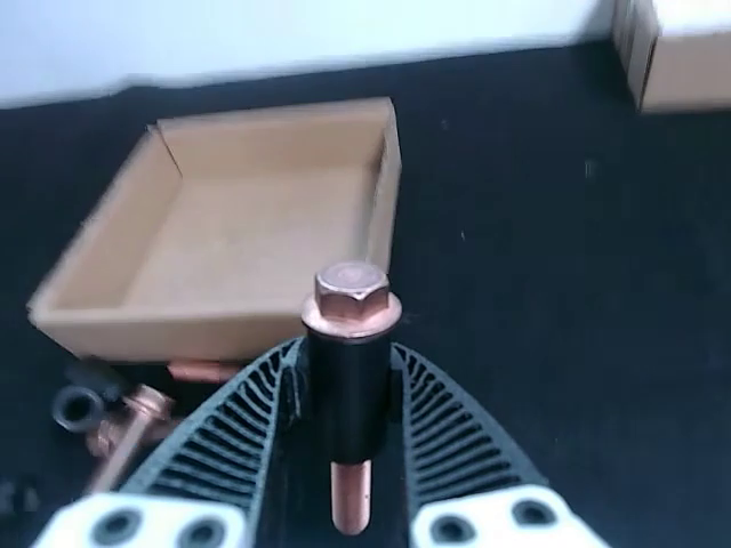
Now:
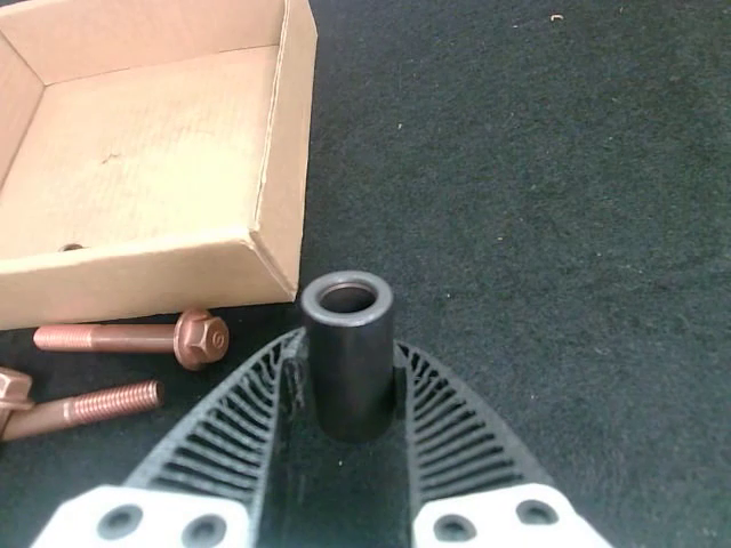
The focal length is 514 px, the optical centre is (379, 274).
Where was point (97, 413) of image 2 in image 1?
hidden
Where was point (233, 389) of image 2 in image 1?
on the gripper
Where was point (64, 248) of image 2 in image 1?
[195, 304]
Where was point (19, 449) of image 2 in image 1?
hidden
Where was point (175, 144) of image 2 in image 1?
[286, 234]
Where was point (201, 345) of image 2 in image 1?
hidden
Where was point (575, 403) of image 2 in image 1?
[593, 461]
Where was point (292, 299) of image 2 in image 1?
hidden
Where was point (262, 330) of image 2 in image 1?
hidden
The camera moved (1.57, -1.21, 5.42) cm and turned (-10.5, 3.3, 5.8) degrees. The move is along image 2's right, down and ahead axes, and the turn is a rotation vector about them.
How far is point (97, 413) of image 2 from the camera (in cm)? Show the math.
Same point in image 1: hidden, so can't triangulate
Depth by eye ≈ 16.9 cm
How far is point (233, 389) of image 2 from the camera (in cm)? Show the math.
Same point in image 1: it moves with the camera, so can't triangulate
Depth by eye ≈ 10.4 cm
